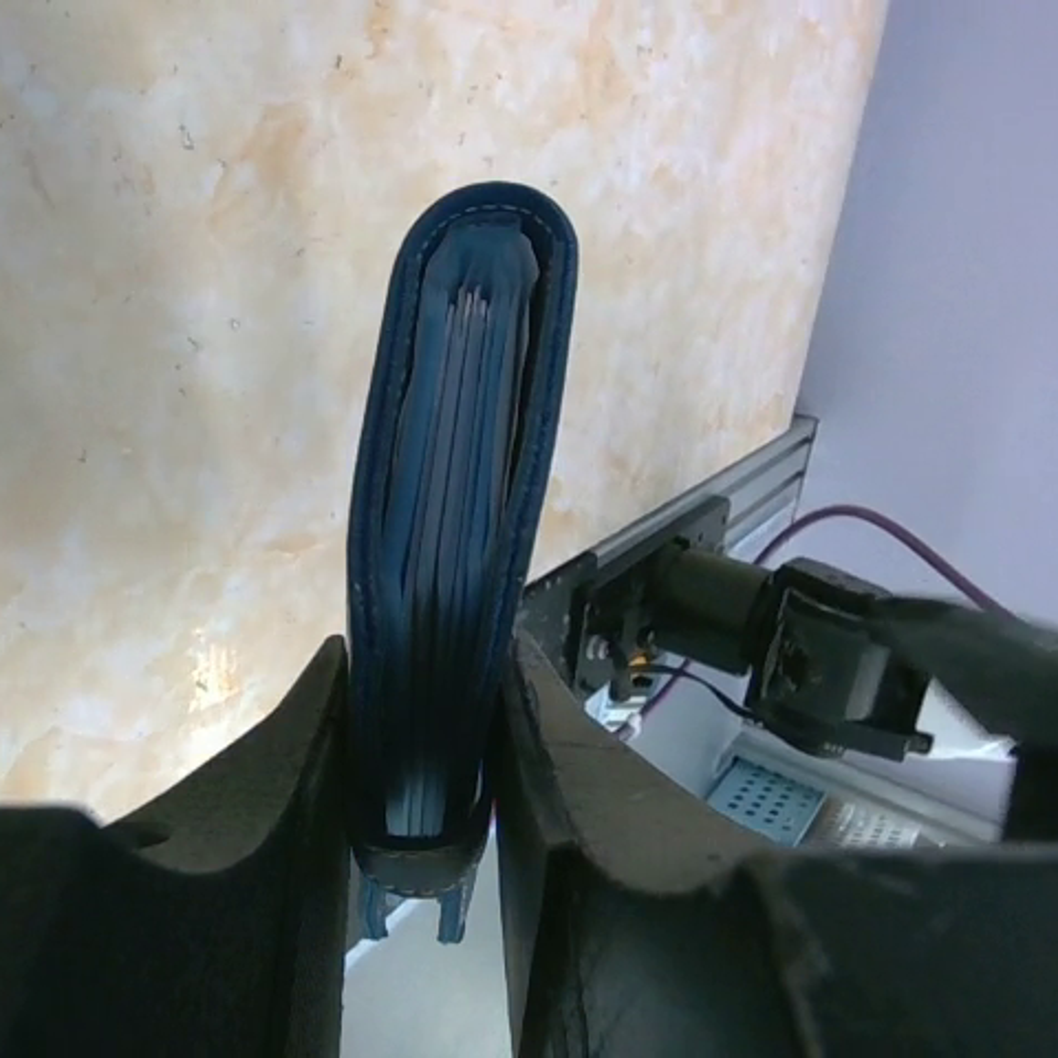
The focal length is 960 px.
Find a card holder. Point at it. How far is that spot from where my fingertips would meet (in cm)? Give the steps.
Where the fingertips would meet: at (432, 653), depth ≈ 14.9 cm
Card holder: at (450, 508), depth ≈ 11.8 cm
Ahead = object depth - fingertip depth = 11.8 - 14.9 = -3.1 cm
Right of the fingertips ≈ 0.2 cm
Down from the fingertips ≈ -2.2 cm
Distance = √(ahead² + right² + down²) = √((-3.1)² + 0.2² + (-2.2)²) = 3.8 cm
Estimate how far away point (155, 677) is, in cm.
25.7
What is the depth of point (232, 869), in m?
0.062
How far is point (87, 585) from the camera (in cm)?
22.9
